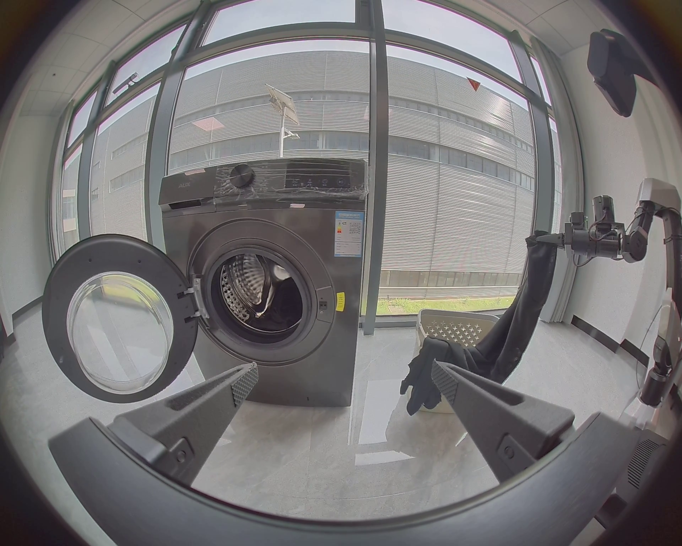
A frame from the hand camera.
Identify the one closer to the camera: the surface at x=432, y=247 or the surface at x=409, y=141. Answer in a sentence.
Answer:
Of the surface at x=432, y=247 and the surface at x=409, y=141, the shallower in depth is the surface at x=409, y=141.
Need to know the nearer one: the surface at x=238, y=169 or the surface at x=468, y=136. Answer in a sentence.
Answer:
Of the surface at x=238, y=169 and the surface at x=468, y=136, the one in front from the camera's view is the surface at x=238, y=169.
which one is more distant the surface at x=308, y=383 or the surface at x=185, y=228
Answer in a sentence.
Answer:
When the surface at x=308, y=383 and the surface at x=185, y=228 are compared by camera distance, the farther is the surface at x=308, y=383.
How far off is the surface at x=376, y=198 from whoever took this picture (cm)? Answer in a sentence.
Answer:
The surface at x=376, y=198 appears at a camera distance of 89.3 cm.
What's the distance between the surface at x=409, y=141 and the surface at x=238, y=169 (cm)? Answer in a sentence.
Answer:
Measured point to point, the surface at x=409, y=141 and the surface at x=238, y=169 are 96.3 cm apart.
